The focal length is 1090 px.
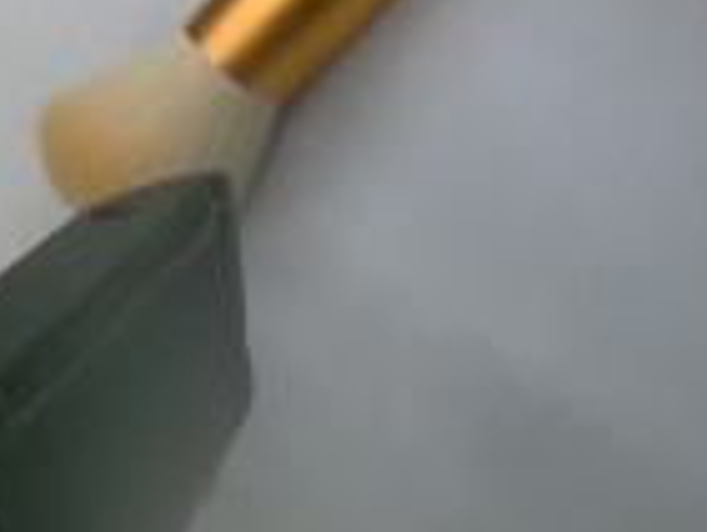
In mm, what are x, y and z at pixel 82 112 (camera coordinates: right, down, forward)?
(-35, -21, 158)

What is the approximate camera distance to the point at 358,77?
0.553 feet

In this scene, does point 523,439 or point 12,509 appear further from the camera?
point 523,439

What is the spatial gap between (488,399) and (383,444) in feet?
0.057

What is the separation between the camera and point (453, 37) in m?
0.162

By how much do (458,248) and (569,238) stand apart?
0.017m

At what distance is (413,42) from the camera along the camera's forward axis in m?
0.165

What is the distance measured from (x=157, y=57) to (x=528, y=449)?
0.075 meters

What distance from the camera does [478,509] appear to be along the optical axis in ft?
0.534

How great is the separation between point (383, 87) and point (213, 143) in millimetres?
28

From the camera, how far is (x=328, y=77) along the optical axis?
0.559ft

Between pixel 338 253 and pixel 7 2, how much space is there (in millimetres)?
70

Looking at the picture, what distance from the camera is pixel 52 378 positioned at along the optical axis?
0.067 metres

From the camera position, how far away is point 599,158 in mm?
154

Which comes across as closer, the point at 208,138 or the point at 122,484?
the point at 122,484

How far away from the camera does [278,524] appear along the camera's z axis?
175mm

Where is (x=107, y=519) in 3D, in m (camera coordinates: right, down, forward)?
(-0.014, 0.015, 0.076)

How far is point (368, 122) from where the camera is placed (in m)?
0.168

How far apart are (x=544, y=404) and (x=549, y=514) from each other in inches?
0.61

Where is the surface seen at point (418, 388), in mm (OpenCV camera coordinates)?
(10, 18, 166)

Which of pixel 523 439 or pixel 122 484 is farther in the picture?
pixel 523 439
